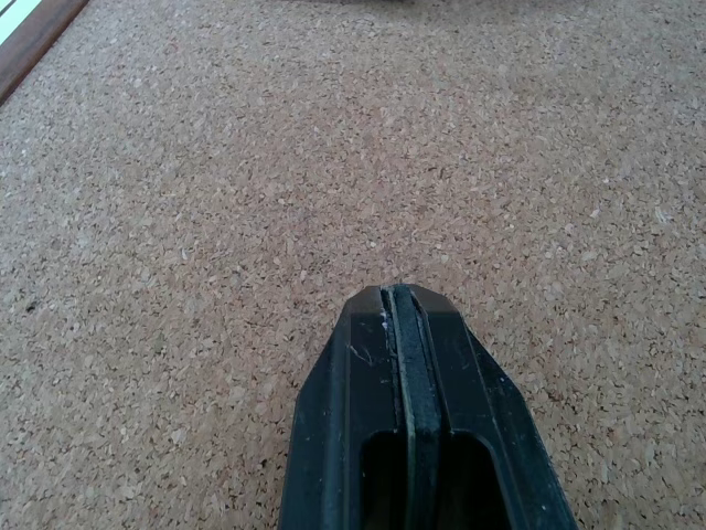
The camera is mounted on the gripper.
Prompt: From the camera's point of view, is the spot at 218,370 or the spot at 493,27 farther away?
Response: The spot at 493,27.

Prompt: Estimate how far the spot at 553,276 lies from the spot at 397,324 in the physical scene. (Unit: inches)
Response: Just about 2.2 inches.

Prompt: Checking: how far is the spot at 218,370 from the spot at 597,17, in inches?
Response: Somewhere around 6.9 inches.

